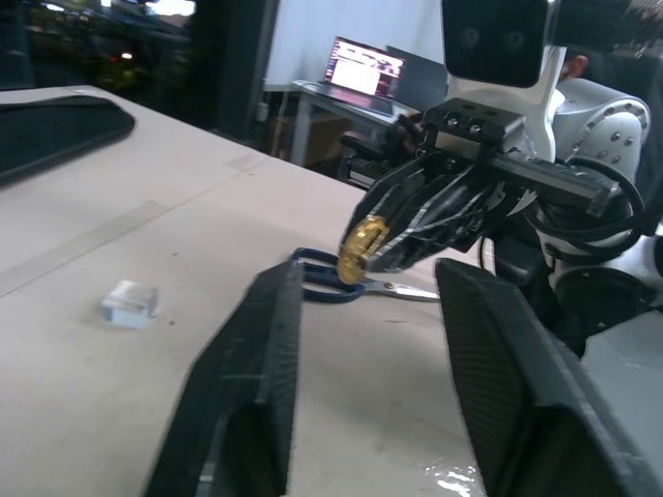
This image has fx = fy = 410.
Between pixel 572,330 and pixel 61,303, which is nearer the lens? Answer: pixel 61,303
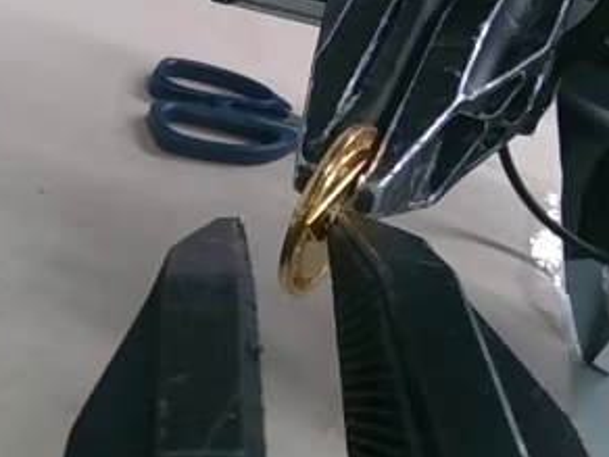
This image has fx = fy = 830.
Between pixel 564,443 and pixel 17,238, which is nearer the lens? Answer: pixel 564,443
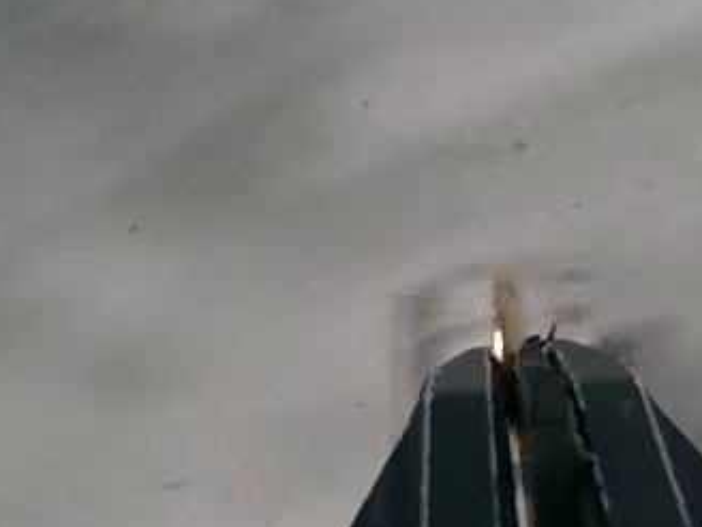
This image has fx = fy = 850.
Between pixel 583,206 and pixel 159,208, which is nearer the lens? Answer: pixel 583,206
